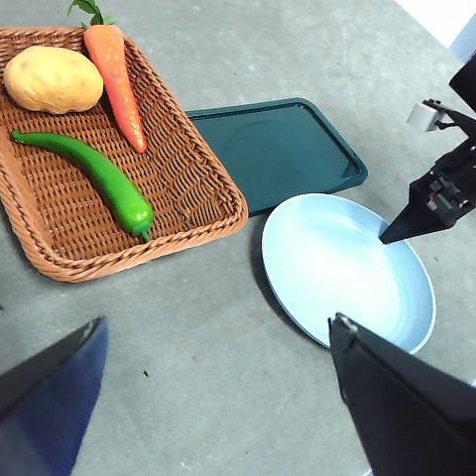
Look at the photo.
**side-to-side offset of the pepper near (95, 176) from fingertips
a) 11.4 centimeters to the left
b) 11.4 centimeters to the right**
a

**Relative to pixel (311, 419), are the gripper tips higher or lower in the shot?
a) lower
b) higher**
b

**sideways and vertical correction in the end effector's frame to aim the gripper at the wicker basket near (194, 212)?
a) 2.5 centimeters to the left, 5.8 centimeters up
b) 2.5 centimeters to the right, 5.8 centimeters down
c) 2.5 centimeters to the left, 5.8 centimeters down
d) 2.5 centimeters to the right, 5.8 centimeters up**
c

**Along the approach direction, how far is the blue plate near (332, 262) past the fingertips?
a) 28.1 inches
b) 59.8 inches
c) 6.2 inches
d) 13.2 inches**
d

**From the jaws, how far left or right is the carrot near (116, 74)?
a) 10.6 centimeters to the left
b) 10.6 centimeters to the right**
a

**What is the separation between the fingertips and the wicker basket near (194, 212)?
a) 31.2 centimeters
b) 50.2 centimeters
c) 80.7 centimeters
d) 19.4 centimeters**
a

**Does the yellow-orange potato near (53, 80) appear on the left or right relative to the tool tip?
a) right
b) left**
b

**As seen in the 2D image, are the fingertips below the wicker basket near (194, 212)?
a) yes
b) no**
a

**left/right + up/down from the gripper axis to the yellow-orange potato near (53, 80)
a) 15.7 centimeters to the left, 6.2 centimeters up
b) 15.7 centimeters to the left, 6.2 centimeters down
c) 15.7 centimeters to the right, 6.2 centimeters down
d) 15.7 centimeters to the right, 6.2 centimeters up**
a

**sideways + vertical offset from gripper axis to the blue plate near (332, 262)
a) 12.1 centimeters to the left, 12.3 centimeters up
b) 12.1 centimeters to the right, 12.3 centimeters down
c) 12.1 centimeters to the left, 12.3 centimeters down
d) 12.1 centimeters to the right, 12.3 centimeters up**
b

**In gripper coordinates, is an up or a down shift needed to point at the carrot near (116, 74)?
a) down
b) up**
b

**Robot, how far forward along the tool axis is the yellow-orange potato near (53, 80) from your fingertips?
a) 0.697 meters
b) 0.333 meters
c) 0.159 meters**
b

